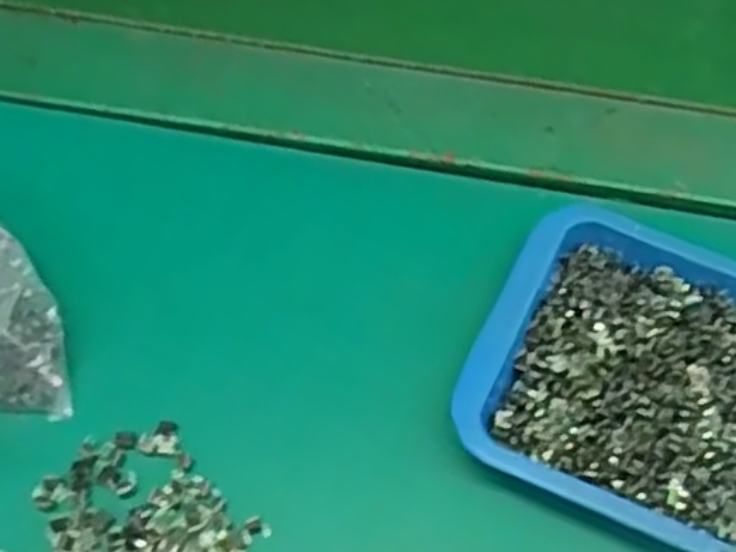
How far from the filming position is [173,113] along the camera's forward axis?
444 mm

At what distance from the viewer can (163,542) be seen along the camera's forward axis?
34.4cm

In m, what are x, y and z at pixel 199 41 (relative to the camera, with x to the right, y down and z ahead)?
(-0.076, -0.107, 0.458)

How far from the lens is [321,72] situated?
17.47 inches

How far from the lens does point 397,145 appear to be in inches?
16.95

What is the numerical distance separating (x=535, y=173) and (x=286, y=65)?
0.405ft

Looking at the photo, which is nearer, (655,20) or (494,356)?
(494,356)

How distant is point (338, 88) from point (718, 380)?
210 millimetres

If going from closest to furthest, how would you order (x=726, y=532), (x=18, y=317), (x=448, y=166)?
(x=726, y=532) < (x=18, y=317) < (x=448, y=166)

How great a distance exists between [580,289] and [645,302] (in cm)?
2.6

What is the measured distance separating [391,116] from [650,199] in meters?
0.120

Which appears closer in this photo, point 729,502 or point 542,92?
point 729,502

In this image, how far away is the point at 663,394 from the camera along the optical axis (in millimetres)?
349

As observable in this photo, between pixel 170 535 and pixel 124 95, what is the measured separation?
0.672 ft

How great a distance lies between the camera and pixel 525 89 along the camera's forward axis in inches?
17.14

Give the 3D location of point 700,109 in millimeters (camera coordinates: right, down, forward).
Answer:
(155, -78, 438)

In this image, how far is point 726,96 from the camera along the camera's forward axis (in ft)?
1.514

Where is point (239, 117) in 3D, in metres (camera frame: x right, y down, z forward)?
(-0.055, -0.070, 0.439)

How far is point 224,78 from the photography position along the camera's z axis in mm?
447

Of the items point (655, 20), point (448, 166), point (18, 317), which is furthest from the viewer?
point (655, 20)

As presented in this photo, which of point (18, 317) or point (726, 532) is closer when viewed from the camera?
point (726, 532)

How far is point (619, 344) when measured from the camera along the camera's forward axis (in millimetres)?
361

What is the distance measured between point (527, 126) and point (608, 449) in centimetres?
15.4
